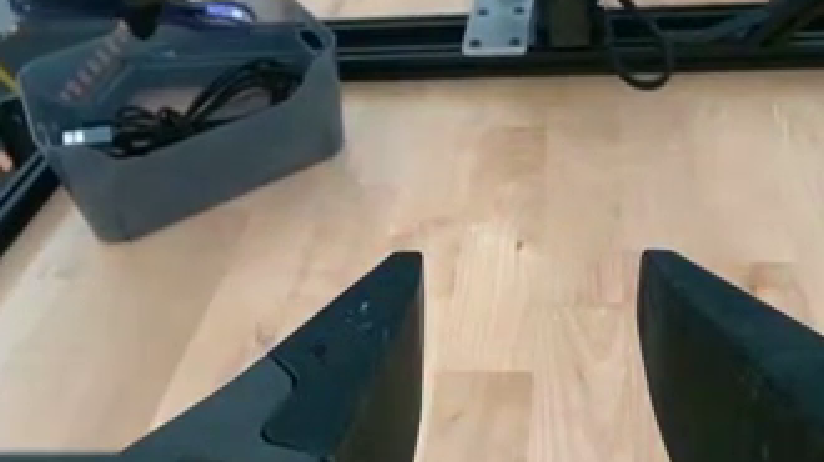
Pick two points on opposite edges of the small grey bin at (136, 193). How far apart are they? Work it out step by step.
Real span ~ 18.2 cm
Edge pixels: (51, 162), (333, 54)
Span in pixels = sqrt((333 - 51)**2 + (162 - 54)**2) = 302 px
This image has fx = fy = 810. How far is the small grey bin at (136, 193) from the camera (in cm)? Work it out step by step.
Depth = focal length * real span / span in pixels = 810 * 18.2 / 302 = 48.8 cm
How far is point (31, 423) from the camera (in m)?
0.41
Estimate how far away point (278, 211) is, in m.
0.53
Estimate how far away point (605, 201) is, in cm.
49.9
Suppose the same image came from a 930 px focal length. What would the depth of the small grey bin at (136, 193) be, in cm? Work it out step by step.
Depth = focal length * real span / span in pixels = 930 * 18.2 / 302 = 56.0 cm
